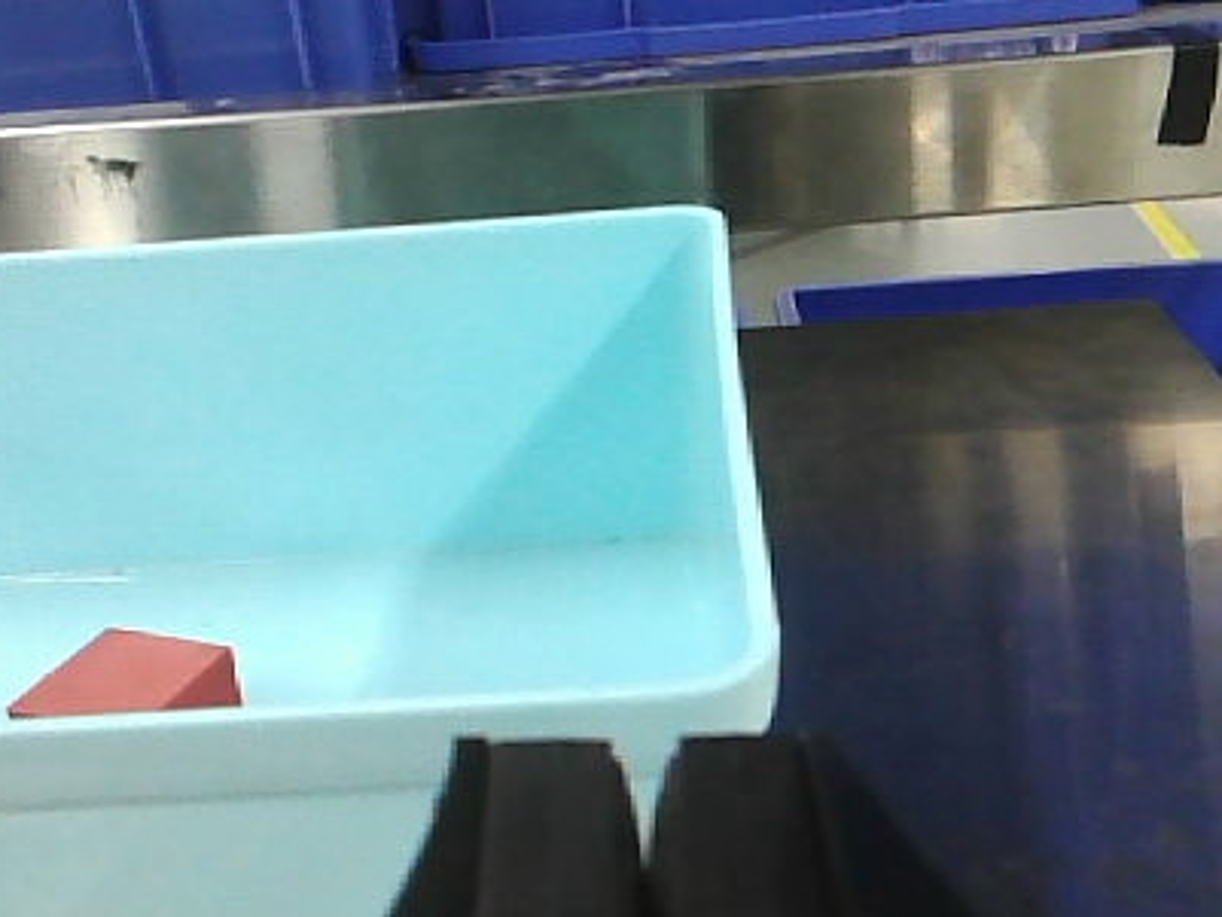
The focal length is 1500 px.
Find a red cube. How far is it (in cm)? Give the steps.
Pixel: (132, 671)
Opposite edges: (45, 676), (236, 663)
Span in pixels = sqrt((236 - 45)^2 + (676 - 663)^2) = 191 px
Real span: about 4.2 cm
Distance = focal length * real span / span in pixels = 1500 * 4.2 / 191 = 33.0 cm
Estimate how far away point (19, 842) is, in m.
0.220
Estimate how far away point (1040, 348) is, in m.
0.578
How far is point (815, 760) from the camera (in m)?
0.109
